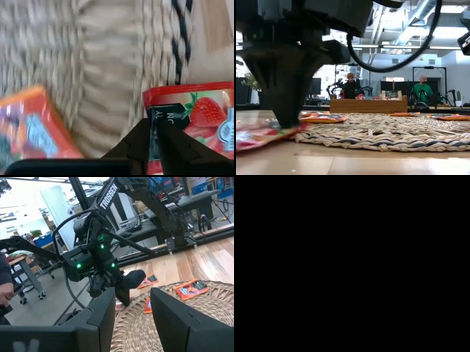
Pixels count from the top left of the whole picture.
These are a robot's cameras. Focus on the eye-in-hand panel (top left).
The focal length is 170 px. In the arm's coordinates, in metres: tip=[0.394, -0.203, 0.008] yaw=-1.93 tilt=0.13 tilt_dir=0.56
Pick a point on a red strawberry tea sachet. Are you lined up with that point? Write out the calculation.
Red strawberry tea sachet: at (207, 122)
Spot straight below the gripper: (154, 123)
Error right in the image ~ 0.031 m
Error up in the image ~ 0.004 m
Image right, in the arm's axes = (cos(yaw), sin(yaw)) = (cos(-1.93), sin(-1.93)) = (-0.352, -0.936)
Image up, in the arm's axes = (-sin(yaw), cos(yaw)) = (0.936, -0.352)
Move = error right * image right + error up * image up = 0.031 * (-0.352, -0.936) + 0.004 * (0.936, -0.352) = (-0.007, -0.030) m
Goal = tip + move = (0.394, -0.203) + (-0.007, -0.030) = (0.387, -0.233) m
Length of the move = sqrt((-0.007)**2 + (-0.030)**2) = 0.031 m
Lined up (within 0.02 m)? 0.031 >= 0.02, so no
